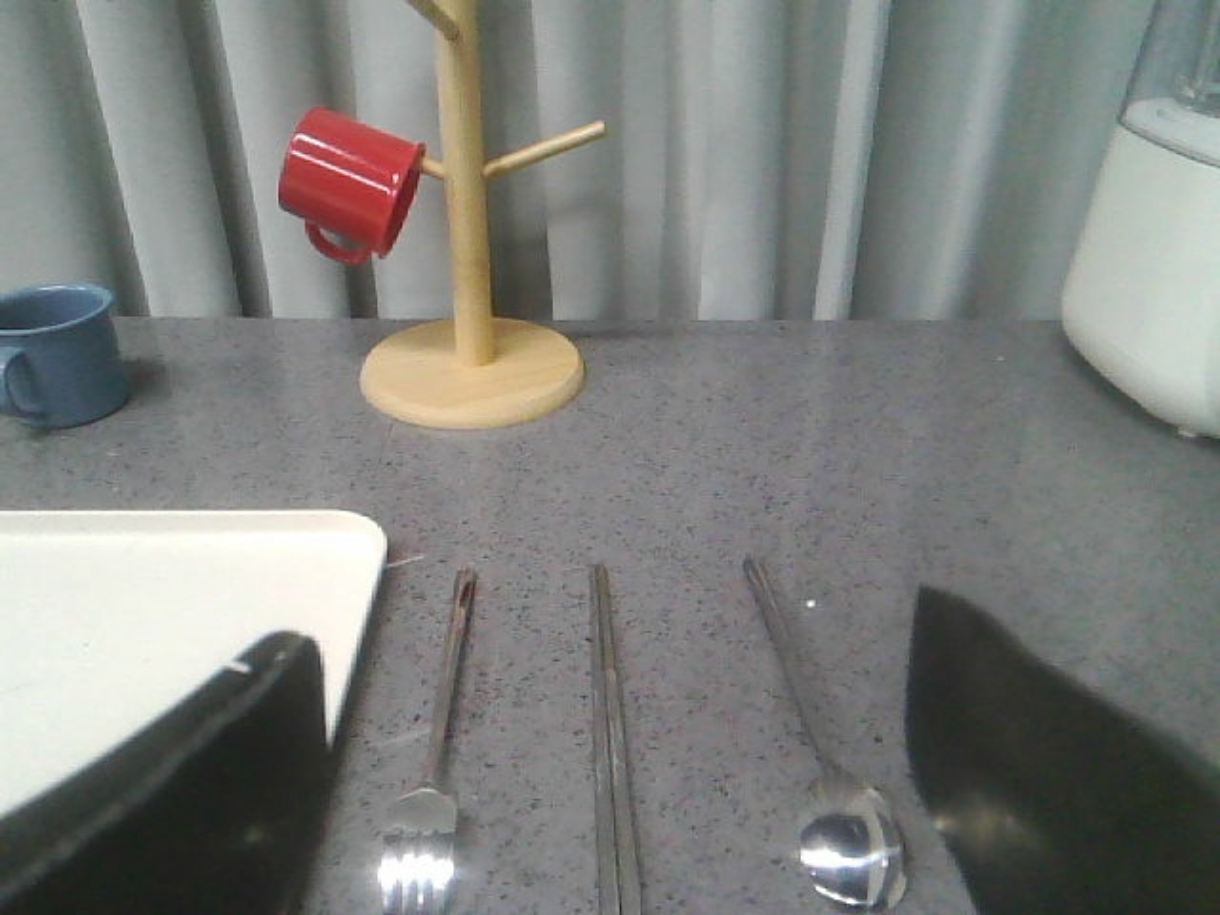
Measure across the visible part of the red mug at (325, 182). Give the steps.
Actual span ~ 7.5 cm
Endpoints: (282, 166), (407, 212)
Span in the image = sqrt((407 - 282)**2 + (212 - 166)**2) = 133 px
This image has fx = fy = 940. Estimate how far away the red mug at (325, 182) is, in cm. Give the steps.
Depth = focal length * actual span / span in the image = 940 * 7.5 / 133 = 53.0 cm
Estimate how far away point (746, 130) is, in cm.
65.4
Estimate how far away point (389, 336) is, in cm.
66.1
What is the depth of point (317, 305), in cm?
73.3
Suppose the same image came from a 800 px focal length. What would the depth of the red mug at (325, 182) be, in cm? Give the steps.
Depth = focal length * actual span / span in the image = 800 * 7.5 / 133 = 45.1 cm
